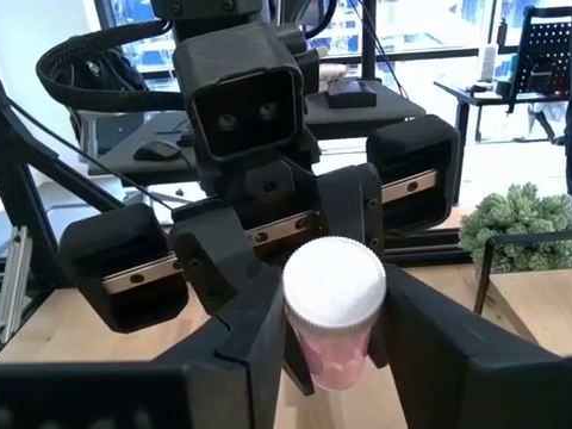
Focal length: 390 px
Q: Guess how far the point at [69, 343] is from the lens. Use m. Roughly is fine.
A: 0.5 m
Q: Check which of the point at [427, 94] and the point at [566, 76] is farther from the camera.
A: the point at [427, 94]
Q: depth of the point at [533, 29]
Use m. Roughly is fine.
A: 1.7 m
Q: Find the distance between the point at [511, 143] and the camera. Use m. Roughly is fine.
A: 3.5 m
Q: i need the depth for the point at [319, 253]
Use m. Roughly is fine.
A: 0.1 m
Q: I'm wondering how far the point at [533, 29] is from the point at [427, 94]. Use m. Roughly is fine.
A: 1.7 m
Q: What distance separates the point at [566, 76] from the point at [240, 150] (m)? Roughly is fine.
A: 2.2 m
